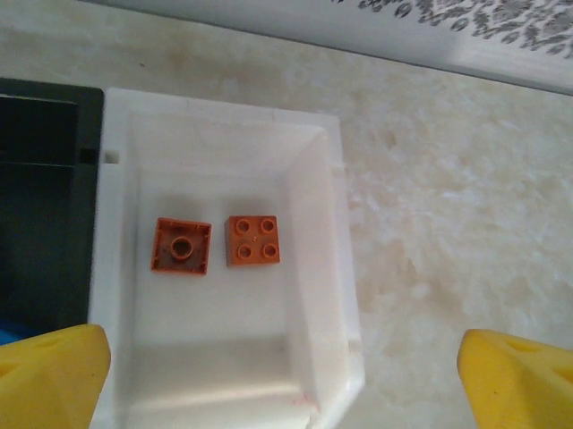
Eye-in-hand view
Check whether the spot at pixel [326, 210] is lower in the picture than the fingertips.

no

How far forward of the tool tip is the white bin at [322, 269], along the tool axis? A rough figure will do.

4 inches

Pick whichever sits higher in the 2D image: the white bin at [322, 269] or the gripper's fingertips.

the white bin at [322, 269]

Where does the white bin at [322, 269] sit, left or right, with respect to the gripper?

right

